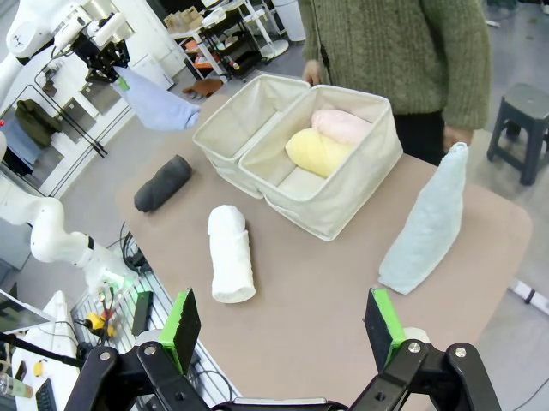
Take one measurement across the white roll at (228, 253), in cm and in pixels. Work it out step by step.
Physical size ~ 8.0 cm
Opposite edges: (211, 255), (249, 252)
Size in the image = sqrt((249 - 211)**2 + (255 - 252)**2) = 38 px
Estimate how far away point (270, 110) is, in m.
0.90
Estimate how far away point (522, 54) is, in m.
1.71
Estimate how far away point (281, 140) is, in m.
0.70
